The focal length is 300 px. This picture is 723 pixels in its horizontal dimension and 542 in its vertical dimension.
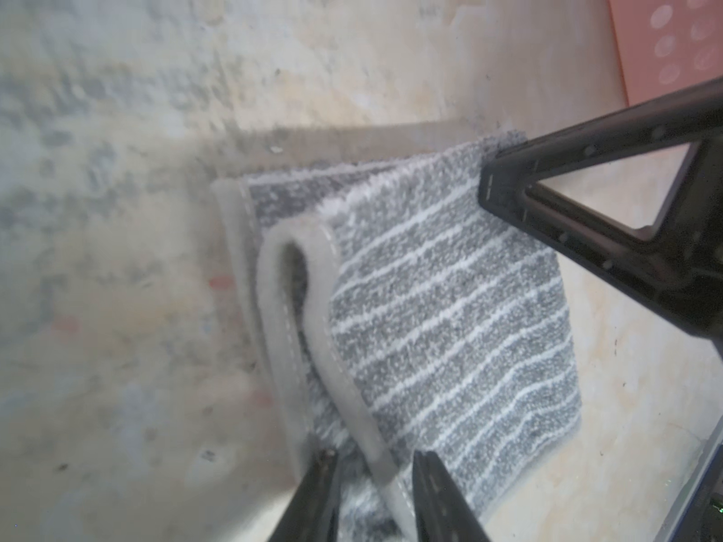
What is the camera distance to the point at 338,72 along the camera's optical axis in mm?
99

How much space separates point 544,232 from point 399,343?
60mm

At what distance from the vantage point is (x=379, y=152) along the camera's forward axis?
106mm

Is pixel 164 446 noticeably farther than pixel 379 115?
No

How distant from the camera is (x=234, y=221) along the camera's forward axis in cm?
8.1

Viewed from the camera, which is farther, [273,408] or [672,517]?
[672,517]

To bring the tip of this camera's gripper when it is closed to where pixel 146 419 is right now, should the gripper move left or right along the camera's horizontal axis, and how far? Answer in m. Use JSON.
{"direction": "left", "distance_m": 0.055}

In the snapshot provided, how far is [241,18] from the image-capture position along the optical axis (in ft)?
0.278

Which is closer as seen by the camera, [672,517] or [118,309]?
[118,309]

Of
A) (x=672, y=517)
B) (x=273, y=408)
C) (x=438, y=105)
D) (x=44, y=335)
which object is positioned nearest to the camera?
(x=44, y=335)

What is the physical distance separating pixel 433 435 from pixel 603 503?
0.656ft

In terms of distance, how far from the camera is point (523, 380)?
14.1cm

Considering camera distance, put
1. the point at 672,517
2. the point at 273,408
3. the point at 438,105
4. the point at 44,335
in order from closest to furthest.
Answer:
the point at 44,335
the point at 273,408
the point at 438,105
the point at 672,517

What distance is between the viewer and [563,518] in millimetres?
183

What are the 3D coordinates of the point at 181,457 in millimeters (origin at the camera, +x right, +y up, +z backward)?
(-48, -47, -80)

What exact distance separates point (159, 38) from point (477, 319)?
12.8 centimetres

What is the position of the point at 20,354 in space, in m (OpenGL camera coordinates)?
(-0.073, -0.017, -0.065)

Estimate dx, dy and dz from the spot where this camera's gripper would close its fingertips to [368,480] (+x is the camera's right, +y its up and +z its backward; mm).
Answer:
(1, -14, -7)

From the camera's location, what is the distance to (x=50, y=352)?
0.067 metres

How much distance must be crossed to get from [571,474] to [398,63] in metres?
0.234

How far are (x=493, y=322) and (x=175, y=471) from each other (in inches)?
4.67

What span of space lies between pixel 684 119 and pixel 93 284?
0.470 ft

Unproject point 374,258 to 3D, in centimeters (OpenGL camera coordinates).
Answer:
(0.4, 0.3, -9.4)

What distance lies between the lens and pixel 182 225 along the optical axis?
0.079m

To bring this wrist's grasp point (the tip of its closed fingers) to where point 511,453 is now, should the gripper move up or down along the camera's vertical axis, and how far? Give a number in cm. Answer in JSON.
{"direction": "down", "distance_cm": 2.8}

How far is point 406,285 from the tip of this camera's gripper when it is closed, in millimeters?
51

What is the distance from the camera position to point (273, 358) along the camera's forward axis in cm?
8.4
